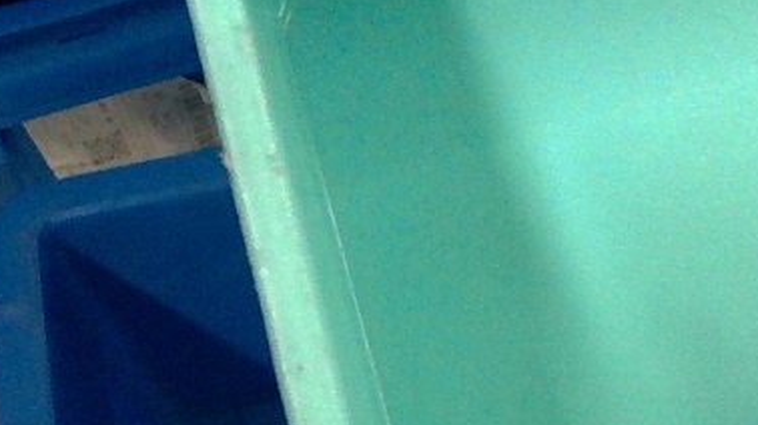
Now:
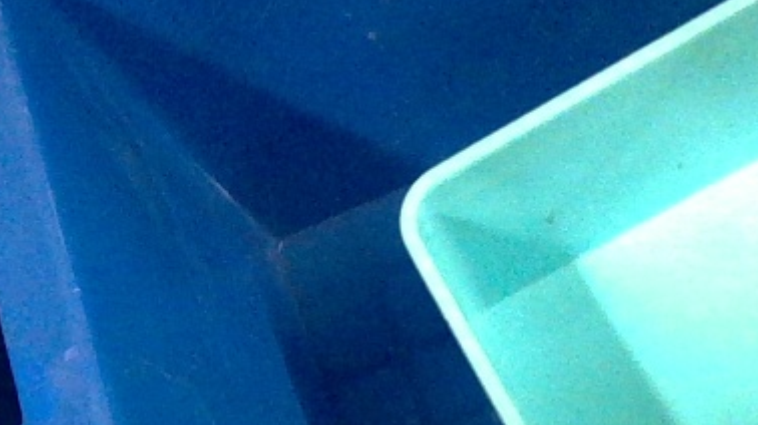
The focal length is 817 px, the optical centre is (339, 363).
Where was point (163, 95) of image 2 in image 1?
[128, 320]
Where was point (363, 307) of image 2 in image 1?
out of view
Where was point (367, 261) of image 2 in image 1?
out of view
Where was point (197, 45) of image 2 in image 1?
[161, 293]
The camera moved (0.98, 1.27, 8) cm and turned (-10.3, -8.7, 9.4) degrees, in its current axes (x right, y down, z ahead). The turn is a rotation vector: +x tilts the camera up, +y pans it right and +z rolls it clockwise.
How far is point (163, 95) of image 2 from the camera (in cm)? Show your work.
Same point in image 1: (128, 320)
Lens distortion: small
Corrected for the turn = (128, 320) rotated by (10.3, 8.7, -9.4) degrees = (237, 199)
Parallax in y = 199 - 95 = 104 px
Pixels from centre = 199 - 363 = -164 px
Depth = (focal length * move down - pixels from centre * move ahead) / parallax = (817 * 1.27 - (-164) * 8) / 104 = (1037.59 - (-1312)) / 104 = 2349.59 / 104 = 22.6 cm
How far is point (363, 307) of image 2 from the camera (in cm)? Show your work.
Same point in image 1: out of view, so can't triangulate
Estimated depth ≈ 30.5 cm
